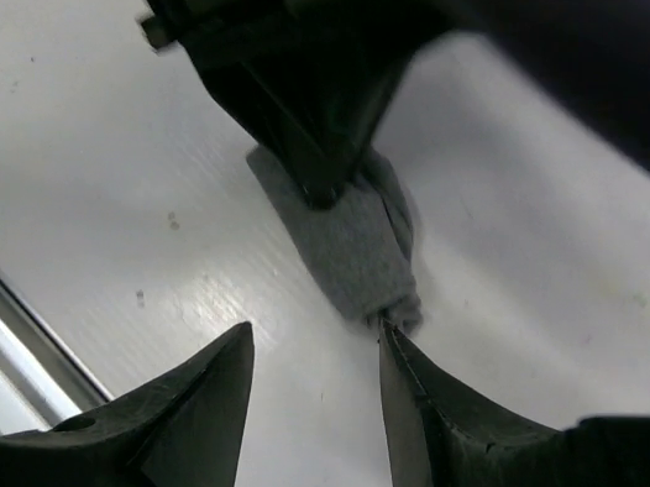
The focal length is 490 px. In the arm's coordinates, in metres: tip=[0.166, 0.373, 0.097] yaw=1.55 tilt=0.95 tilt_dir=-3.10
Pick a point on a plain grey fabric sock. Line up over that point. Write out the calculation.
Plain grey fabric sock: pixel (352, 245)
Spot straight below the gripper: (338, 328)
Offset right in the image ≈ 0.009 m
Offset up in the image ≈ 0.036 m
Image right, in the arm's axes = (cos(yaw), sin(yaw)) = (cos(1.55), sin(1.55)) = (0.021, 1.000)
Image up, in the arm's axes = (-sin(yaw), cos(yaw)) = (-1.000, 0.021)
Move = offset right × image right + offset up × image up = 0.009 × (0.021, 1.000) + 0.036 × (-1.000, 0.021) = (-0.036, 0.010) m
Target = tip + move = (0.166, 0.373) + (-0.036, 0.010) = (0.130, 0.383) m
Length of the move = √((-0.036)² + 0.010²) = 0.037 m
Lined up to begin with (within 0.02 m)? 0.037 ≥ 0.02, so no
